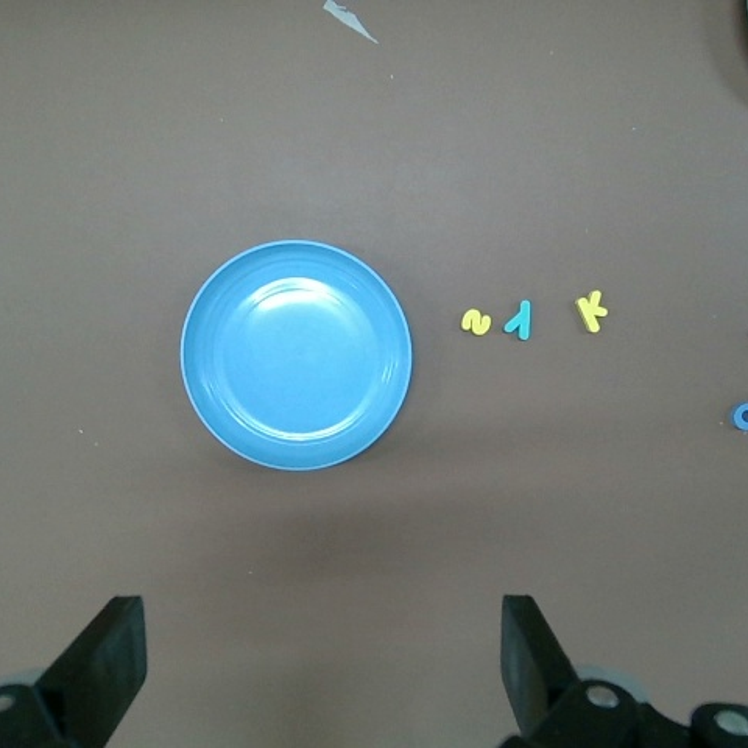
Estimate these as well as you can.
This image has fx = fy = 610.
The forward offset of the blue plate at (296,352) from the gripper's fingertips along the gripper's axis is 375 millimeters.
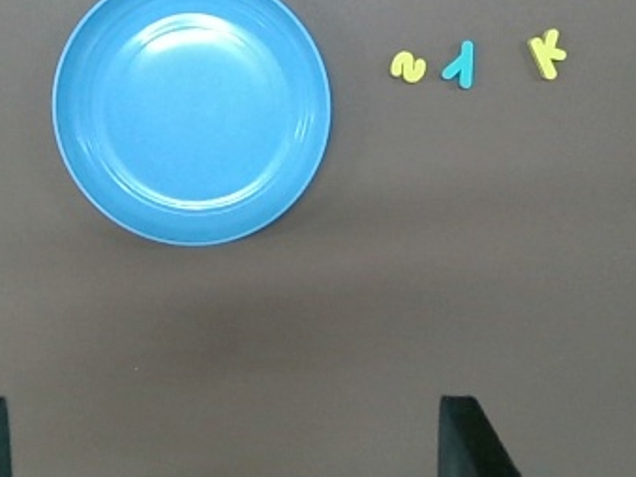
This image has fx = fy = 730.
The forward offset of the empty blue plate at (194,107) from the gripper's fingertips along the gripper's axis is 376 millimeters.
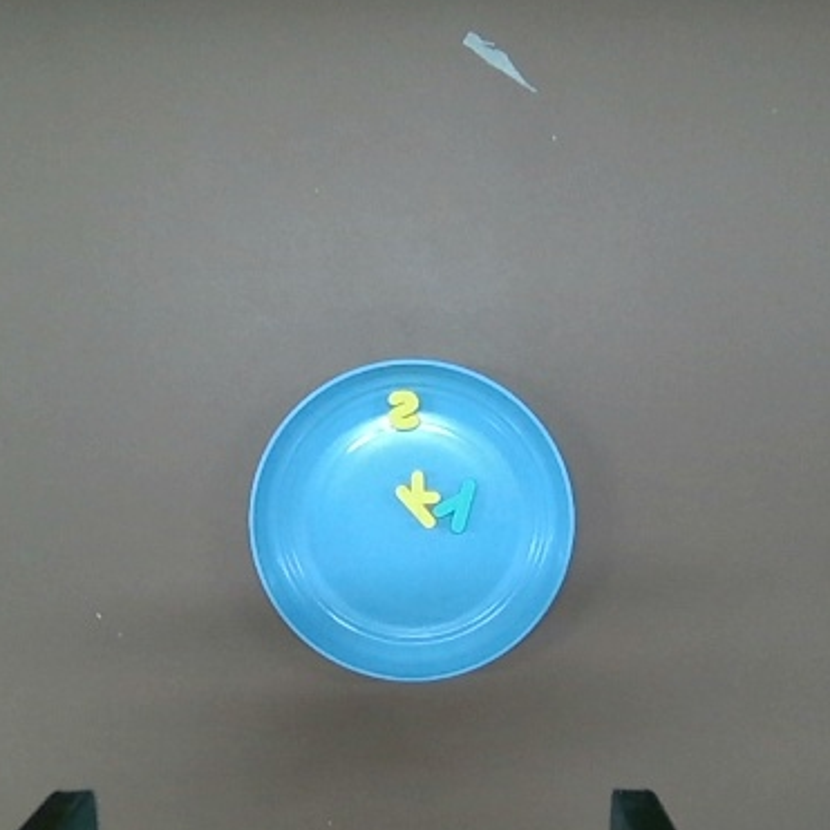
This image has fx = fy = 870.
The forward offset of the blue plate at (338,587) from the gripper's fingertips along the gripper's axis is 381 millimeters.
